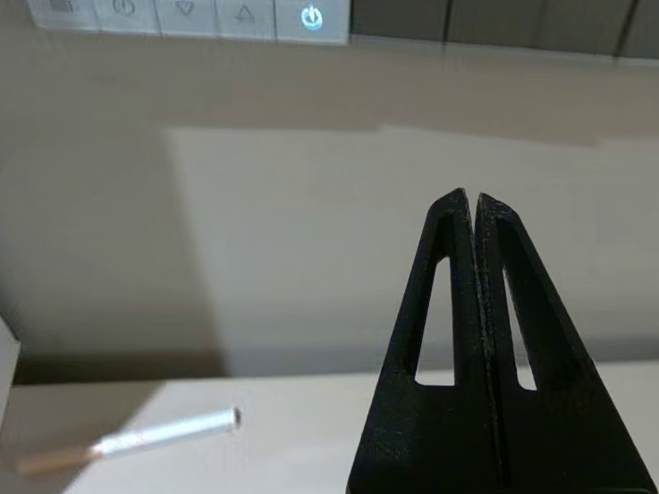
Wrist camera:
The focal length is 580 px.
**Question:** The buttons @ (181, 11) is how far from the camera?
[1] 167 mm [2] 81 mm
**Answer:** 1

**Question:** I need to know which of the point at (236, 115) and the point at (235, 268) is farther from the camera.
[1] the point at (236, 115) [2] the point at (235, 268)
**Answer:** 2

**Question:** depth of the thin white stick @ (139, 439)
[1] 503 mm [2] 144 mm [3] 77 mm [4] 269 mm
**Answer:** 4

**Question:** Estimate the camera's range to the point at (330, 277).
[1] 476 mm [2] 277 mm [3] 819 mm
**Answer:** 2

**Question:** What's the z-distance of the point at (521, 133) from the camera?
[1] 215 mm [2] 465 mm
**Answer:** 1

